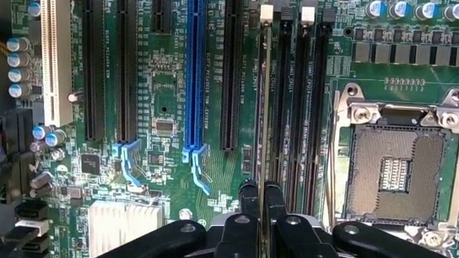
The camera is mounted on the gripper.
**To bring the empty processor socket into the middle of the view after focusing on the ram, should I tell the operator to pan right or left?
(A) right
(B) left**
A

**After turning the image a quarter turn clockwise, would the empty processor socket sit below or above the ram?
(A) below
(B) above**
A

